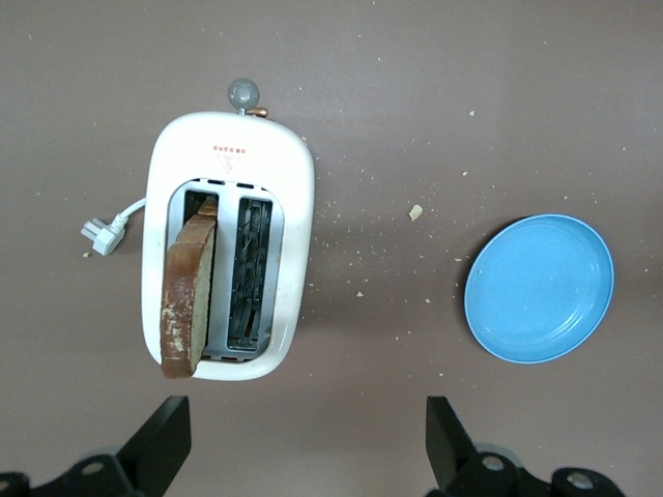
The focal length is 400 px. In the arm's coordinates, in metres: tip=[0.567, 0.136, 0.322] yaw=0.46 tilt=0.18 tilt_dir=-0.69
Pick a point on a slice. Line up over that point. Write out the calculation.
Slice: at (188, 271)
Where the gripper would land: (306, 275)
Error right in the picture ≈ -0.073 m
Error up in the picture ≈ 0.029 m
Picture right, in the arm's axes = (cos(yaw), sin(yaw)) = (cos(0.46), sin(0.46)) = (0.896, 0.444)
Picture up, in the arm's axes = (-sin(yaw), cos(yaw)) = (-0.444, 0.896)
Move = error right * picture right + error up * picture up = -0.073 * (0.896, 0.444) + 0.029 * (-0.444, 0.896) = (-0.078, -0.006) m
New position = tip + move = (0.567, 0.136) + (-0.078, -0.006) = (0.489, 0.130) m
Distance to move = sqrt((-0.078)^2 + (-0.006)^2) = 0.078 m
Lined up before the move (within 0.02 m)? 0.078 >= 0.02, so no
